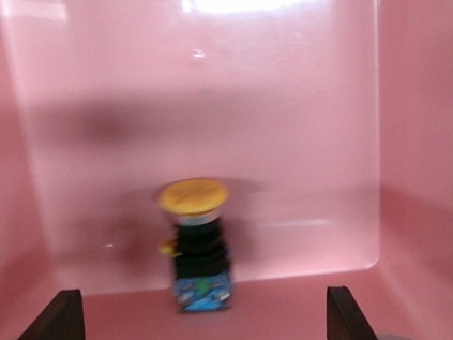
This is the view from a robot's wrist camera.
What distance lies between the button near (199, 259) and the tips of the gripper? 0.08 m
